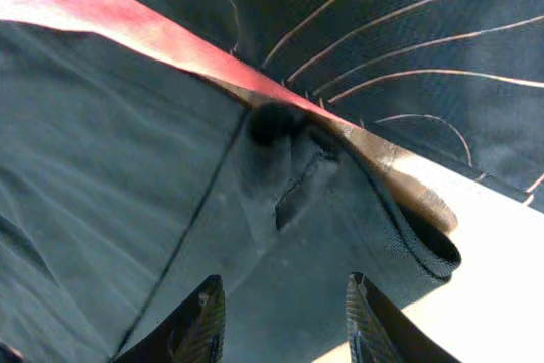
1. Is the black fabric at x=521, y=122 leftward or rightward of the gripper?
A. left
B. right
B
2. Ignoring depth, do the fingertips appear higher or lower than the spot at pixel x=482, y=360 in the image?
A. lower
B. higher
B
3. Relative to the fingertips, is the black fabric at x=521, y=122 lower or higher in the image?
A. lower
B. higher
B
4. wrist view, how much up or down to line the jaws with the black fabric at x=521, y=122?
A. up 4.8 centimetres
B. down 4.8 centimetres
A
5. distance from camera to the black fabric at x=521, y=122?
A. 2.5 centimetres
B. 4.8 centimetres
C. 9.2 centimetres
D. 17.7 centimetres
C
